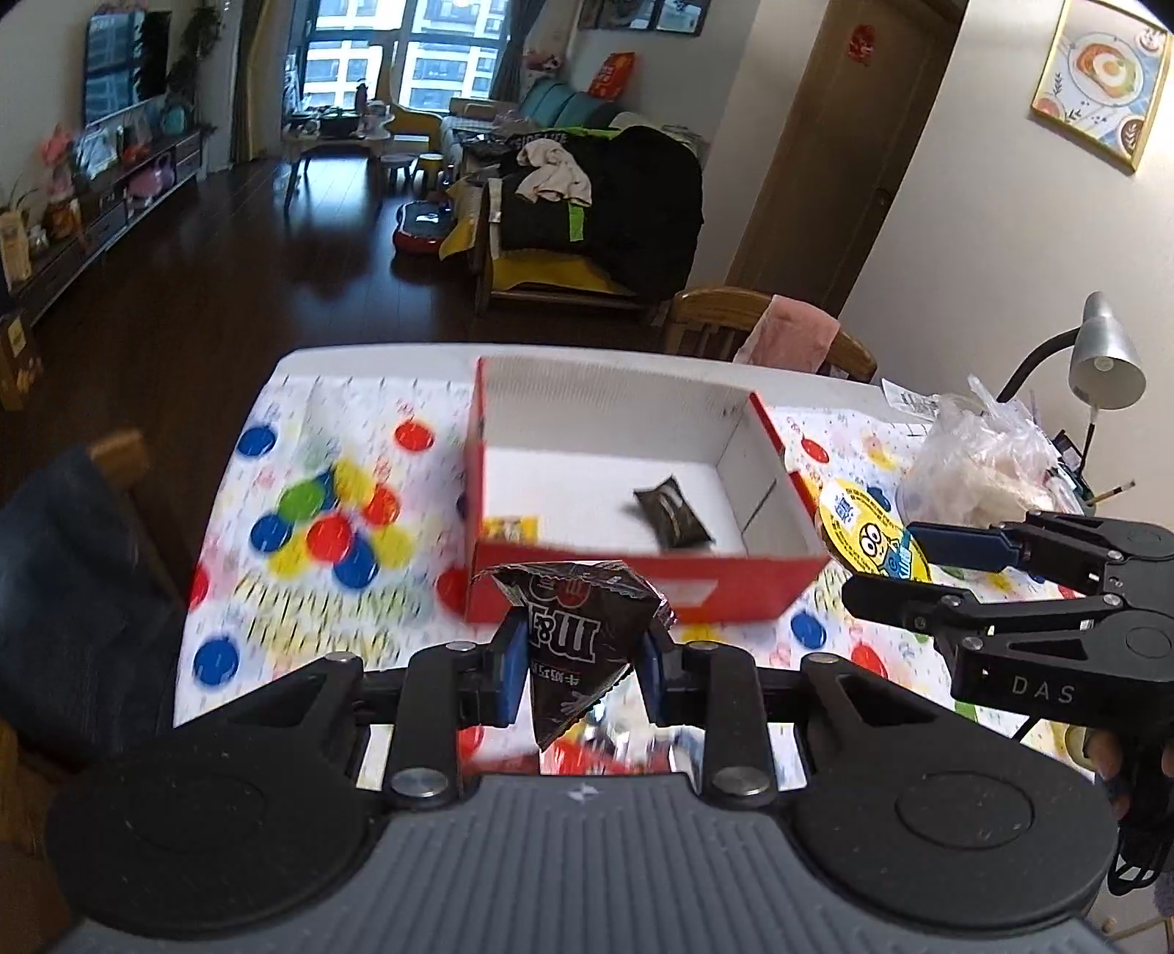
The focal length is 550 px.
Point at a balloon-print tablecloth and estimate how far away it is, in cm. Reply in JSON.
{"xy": [309, 529], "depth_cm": 42.6}
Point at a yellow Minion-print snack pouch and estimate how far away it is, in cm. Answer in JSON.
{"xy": [866, 533], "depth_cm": 20.8}
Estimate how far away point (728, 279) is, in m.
2.375
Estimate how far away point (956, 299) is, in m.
1.003
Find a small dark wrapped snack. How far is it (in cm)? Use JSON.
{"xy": [672, 511], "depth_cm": 50.5}
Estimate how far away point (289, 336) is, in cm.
182.3
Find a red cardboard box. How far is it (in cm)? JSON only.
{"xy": [734, 580], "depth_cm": 39.9}
